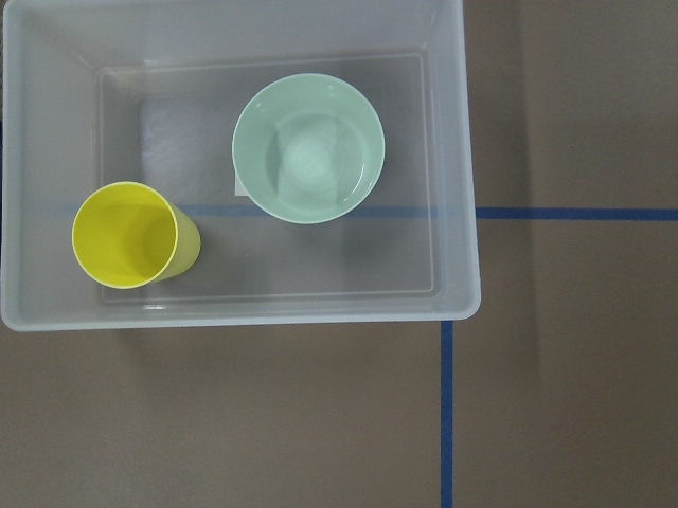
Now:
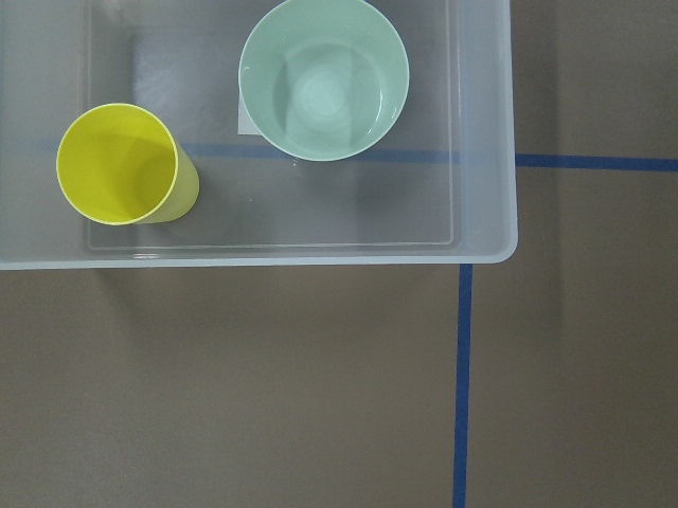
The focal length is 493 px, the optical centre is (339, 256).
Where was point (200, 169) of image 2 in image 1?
[202, 229]
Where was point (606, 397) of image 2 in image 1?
[581, 433]
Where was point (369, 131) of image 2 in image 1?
[353, 191]
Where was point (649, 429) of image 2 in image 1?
[623, 463]
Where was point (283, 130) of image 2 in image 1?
[275, 192]
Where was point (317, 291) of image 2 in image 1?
[309, 338]
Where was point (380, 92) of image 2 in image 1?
[363, 155]
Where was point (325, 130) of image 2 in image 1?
[314, 190]
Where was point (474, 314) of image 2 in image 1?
[454, 357]
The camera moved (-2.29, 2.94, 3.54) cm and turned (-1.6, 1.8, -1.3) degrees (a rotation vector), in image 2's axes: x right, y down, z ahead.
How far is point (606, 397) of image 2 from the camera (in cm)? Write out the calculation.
In image 1: (581, 433)
Lens distortion: small
Without the rotation = (581, 433) rotated by (1.6, -1.8, 1.3) degrees = (556, 420)
Disparity in x = 556 - 606 = -50 px
Pixels from centre = 556 - 339 = 217 px
Depth = (focal length * move right - pixels from centre * move ahead) / disparity = (493 * (-2.29) - 217 * 3.54) / (-50) = (-1128.97 - 768.18) / (-50) = -1897.15 / (-50) = 37.9 cm
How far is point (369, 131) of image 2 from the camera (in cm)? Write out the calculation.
In image 1: (353, 191)
Lens distortion: small
Without the rotation = (353, 191) rotated by (1.6, -1.8, 1.3) degrees = (339, 177)
Disparity in y = 177 - 131 = 46 px
Pixels from centre = 177 - 256 = -79 px
Depth = (focal length * move down - pixels from centre * move ahead) / disparity = (493 * 2.94 - (-79) * 3.54) / 46 = (1449.42 - (-279.66)) / 46 = 1729.08 / 46 = 37.6 cm
